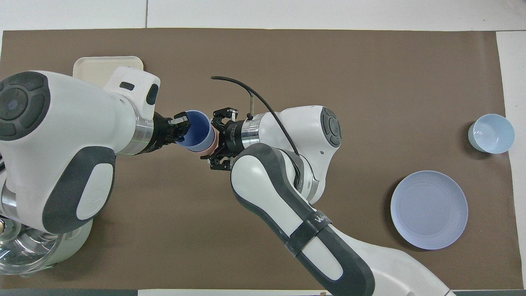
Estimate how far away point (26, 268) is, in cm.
69.8
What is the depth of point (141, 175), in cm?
84.4
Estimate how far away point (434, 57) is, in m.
0.886
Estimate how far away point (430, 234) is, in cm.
82.1
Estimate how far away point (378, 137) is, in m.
0.861
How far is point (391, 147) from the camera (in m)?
0.854
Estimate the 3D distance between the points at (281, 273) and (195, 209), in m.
0.313
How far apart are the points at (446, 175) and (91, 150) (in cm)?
91.5
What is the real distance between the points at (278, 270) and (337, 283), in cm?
52.5
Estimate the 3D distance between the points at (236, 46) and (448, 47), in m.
0.670
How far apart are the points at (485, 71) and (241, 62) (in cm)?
76.7
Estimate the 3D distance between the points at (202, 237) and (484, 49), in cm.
105.2
